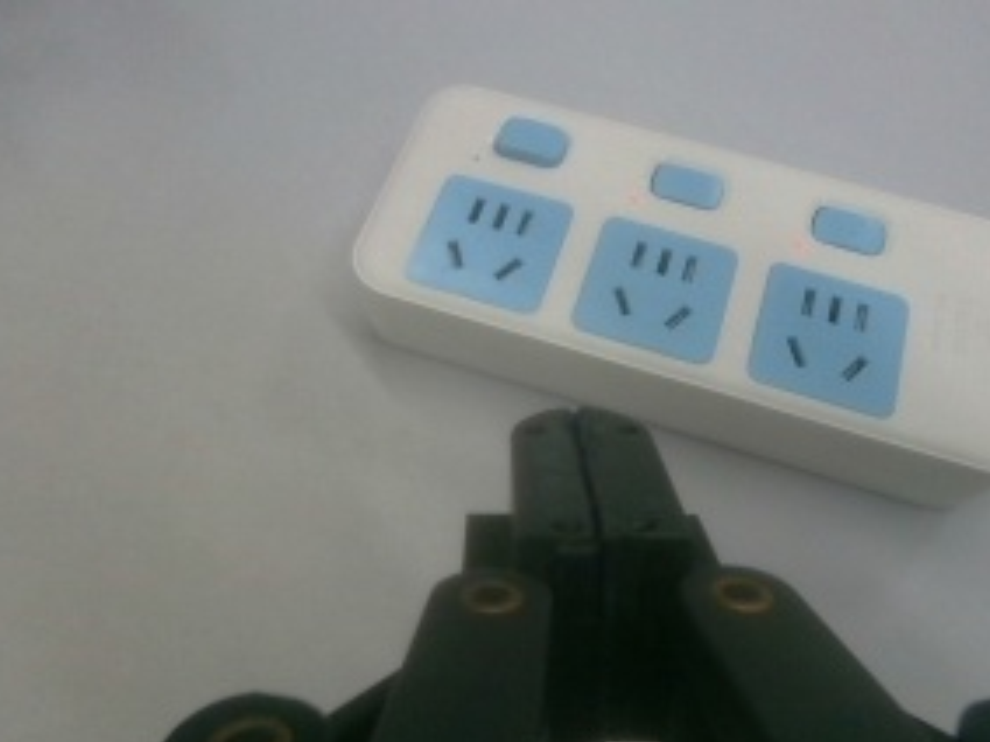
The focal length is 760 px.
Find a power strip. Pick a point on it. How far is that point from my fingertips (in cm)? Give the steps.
Where the fingertips would meet: pixel (566, 464), depth ≈ 11.2 cm
Power strip: pixel (704, 330), depth ≈ 17.9 cm
Ahead = object depth - fingertip depth = 17.9 - 11.2 = 6.7 cm
Right of the fingertips ≈ 3.8 cm
Down from the fingertips ≈ -2.7 cm
Total distance = √(ahead² + right² + down²) = √(6.7² + 3.8² + (-2.7)²) = 8.2 cm
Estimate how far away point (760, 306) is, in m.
0.182
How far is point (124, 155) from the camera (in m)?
0.234
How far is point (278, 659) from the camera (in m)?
0.178
